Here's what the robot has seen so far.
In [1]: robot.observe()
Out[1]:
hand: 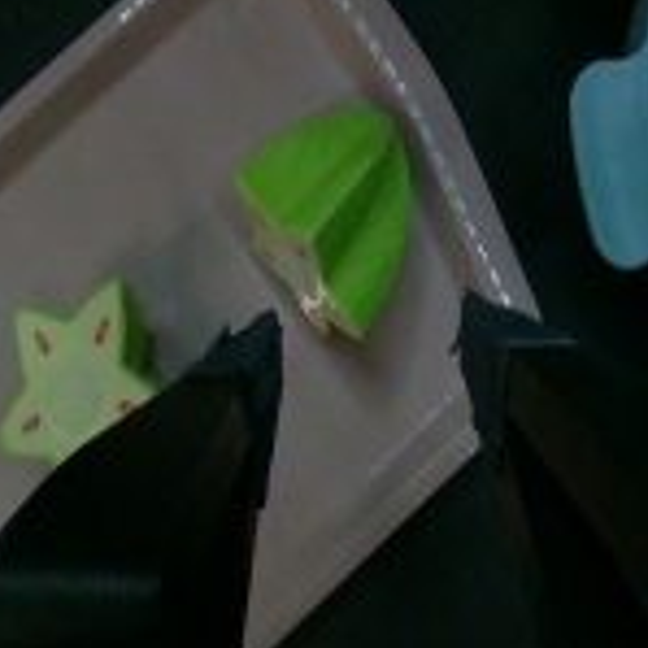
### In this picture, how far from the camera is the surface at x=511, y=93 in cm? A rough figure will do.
Approx. 21 cm.

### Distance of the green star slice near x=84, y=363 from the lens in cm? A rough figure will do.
Approx. 18 cm.

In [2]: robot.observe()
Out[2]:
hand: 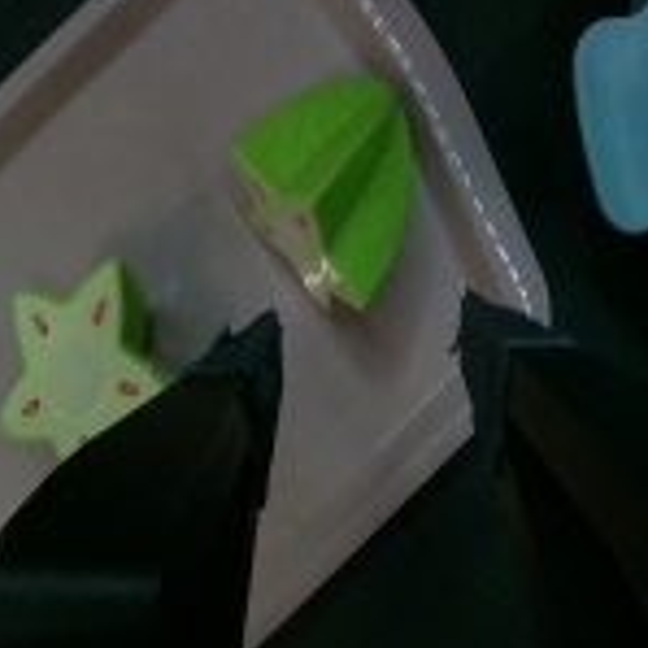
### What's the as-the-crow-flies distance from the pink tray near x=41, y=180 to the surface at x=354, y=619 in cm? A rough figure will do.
Approx. 14 cm.

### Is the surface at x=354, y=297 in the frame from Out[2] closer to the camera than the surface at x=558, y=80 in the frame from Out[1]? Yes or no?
Yes.

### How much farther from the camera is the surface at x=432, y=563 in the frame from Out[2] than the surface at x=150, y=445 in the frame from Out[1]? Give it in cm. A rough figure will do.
11 cm.

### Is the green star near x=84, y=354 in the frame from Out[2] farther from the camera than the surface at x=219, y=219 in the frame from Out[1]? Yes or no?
No.

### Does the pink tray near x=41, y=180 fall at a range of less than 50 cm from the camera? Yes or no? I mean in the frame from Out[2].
Yes.

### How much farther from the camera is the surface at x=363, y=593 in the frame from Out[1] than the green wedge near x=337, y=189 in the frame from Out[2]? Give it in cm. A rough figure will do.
4 cm.

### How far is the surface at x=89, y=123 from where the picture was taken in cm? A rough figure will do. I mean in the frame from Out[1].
Approx. 22 cm.

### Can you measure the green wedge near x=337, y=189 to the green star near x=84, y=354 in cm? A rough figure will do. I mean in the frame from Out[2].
Approx. 7 cm.

